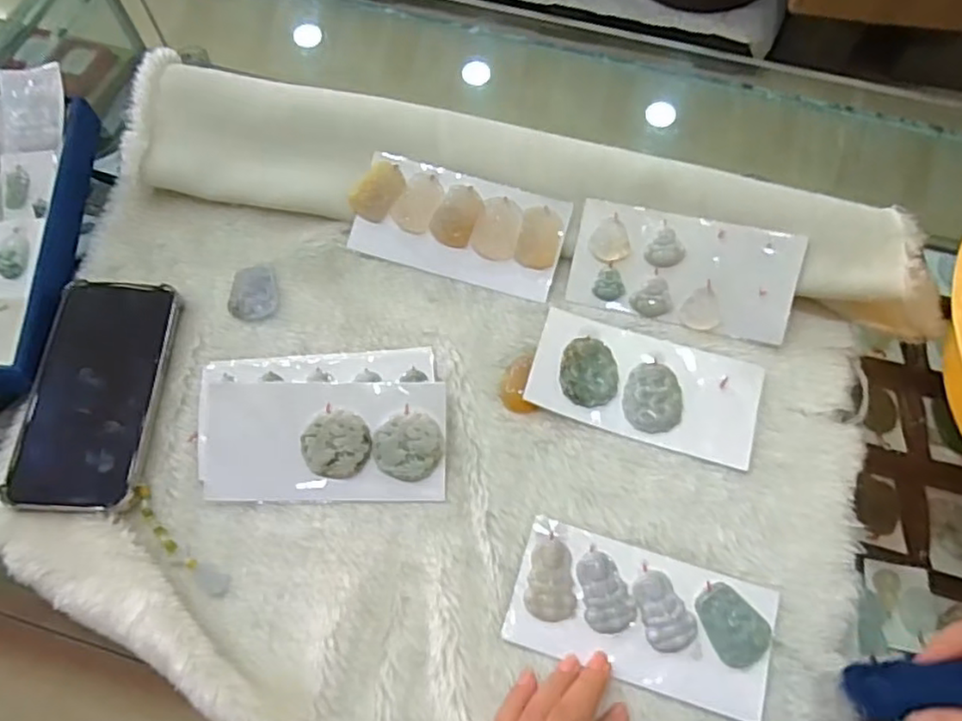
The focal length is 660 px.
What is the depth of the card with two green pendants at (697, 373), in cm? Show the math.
Opposite edges: (533, 356), (757, 420)
Physical size ~ 16.0 cm
Size in pixels = sqrt((757 - 533)**2 + (420 - 356)**2) = 233 px
Distance = focal length * physical size / size in pixels = 660 * 16.0 / 233 = 45.3 cm
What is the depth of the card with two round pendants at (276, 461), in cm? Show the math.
Opposite edges: (205, 431), (445, 429)
Physical size ~ 15.6 cm
Size in pixels = sqrt((445 - 205)**2 + (431 - 429)**2) = 240 px
Distance = focal length * physical size / size in pixels = 660 * 15.6 / 240 = 42.9 cm
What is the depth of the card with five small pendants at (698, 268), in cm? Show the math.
Opposite edges: (574, 250), (795, 293)
Physical size ~ 16.1 cm
Size in pixels = sqrt((795 - 574)**2 + (293 - 250)**2) = 225 px
Distance = focal length * physical size / size in pixels = 660 * 16.1 / 225 = 47.2 cm
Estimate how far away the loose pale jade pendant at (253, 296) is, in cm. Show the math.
Opposite edges: (253, 265), (253, 322)
Physical size ~ 4.1 cm
Size in pixels = 322 - 265 = 57 px
Distance = focal length * physical size / size in pixels = 660 * 4.1 / 57 = 47.5 cm
